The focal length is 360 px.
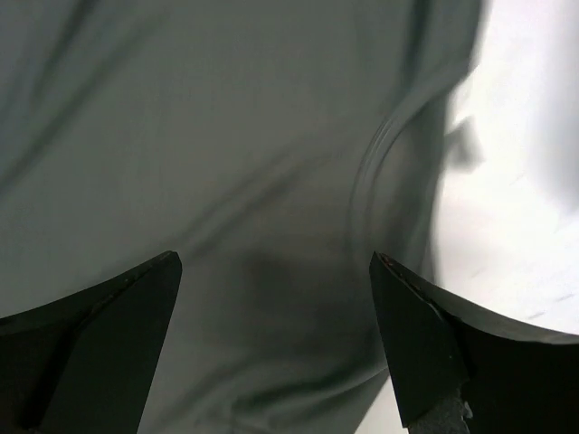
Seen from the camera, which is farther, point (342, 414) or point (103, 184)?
point (342, 414)

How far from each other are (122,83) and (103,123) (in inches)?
1.06

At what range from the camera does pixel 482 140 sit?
21.2 cm

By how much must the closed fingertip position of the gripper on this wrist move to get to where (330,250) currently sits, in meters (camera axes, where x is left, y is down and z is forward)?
(-0.032, 0.002, 0.078)

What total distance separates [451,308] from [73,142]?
0.757 feet

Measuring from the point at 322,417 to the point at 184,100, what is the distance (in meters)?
0.234

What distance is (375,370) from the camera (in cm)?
24.4

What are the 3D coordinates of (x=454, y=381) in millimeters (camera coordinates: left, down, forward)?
(-36, 34, 76)

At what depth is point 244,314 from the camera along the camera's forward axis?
0.239 meters

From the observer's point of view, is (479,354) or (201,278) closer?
(479,354)

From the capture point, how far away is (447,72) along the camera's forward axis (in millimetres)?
205

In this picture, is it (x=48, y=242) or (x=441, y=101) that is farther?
(x=48, y=242)

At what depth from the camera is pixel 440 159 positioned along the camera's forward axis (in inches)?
8.45

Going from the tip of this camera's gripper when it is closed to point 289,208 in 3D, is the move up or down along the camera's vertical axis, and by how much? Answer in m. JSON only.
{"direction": "up", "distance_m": 0.025}

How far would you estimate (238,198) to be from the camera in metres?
0.223

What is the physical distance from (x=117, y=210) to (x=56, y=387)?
0.568 feet

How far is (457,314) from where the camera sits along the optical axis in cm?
8.4

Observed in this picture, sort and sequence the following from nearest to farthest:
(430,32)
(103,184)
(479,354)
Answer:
1. (479,354)
2. (430,32)
3. (103,184)

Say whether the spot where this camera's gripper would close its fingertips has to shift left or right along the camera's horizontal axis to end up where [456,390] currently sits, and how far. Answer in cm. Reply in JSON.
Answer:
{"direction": "right", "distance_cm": 4.2}

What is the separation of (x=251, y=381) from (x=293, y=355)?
36 millimetres

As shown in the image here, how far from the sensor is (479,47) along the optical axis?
0.662 feet

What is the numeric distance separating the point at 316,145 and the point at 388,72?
5.9 centimetres

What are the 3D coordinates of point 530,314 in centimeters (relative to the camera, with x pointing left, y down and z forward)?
(-16.0, 6.1, 23.3)

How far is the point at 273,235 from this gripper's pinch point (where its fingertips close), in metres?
0.078

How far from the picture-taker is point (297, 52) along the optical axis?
20.5cm

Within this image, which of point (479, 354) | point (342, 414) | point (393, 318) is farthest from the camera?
point (342, 414)

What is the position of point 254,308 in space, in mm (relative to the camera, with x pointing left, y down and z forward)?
(24, 58, 238)
